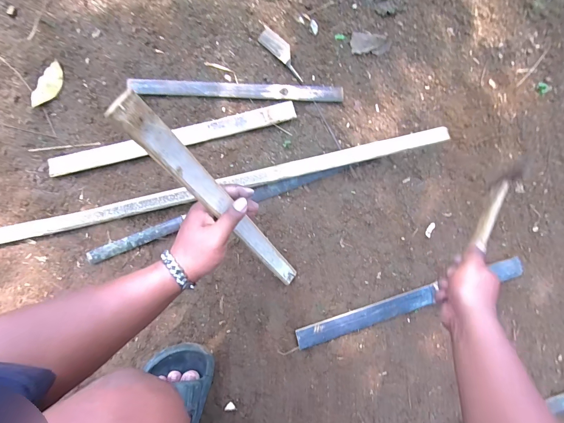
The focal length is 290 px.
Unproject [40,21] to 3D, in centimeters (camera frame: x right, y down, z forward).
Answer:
(-48.8, -38.4, 59.4)

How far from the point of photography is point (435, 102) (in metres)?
0.622

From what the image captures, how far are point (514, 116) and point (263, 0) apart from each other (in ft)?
1.977

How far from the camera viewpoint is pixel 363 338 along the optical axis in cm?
54.7

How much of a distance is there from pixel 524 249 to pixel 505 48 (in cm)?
45.5

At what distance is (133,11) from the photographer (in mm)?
615

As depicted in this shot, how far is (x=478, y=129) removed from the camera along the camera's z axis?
0.628 m

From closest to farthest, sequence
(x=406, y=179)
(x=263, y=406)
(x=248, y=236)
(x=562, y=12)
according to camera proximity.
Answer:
1. (x=248, y=236)
2. (x=263, y=406)
3. (x=406, y=179)
4. (x=562, y=12)

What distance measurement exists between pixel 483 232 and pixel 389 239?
6.28 inches

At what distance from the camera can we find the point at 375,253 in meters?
0.572

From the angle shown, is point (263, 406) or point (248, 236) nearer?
point (248, 236)

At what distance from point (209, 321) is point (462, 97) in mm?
694

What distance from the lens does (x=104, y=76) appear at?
59.7cm

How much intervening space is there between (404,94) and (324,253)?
0.376 meters

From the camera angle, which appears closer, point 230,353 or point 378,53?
point 230,353

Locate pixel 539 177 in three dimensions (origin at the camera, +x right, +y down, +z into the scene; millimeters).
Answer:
(550, -72, 627)

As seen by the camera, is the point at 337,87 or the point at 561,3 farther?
the point at 561,3

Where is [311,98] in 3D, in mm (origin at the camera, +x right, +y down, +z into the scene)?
(59, -230, 596)

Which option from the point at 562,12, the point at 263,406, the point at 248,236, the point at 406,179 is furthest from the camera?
the point at 562,12

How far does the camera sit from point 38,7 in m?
0.597

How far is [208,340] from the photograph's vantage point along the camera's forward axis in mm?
535

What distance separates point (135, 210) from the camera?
54.2 centimetres

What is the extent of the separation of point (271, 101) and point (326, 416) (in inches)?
23.85
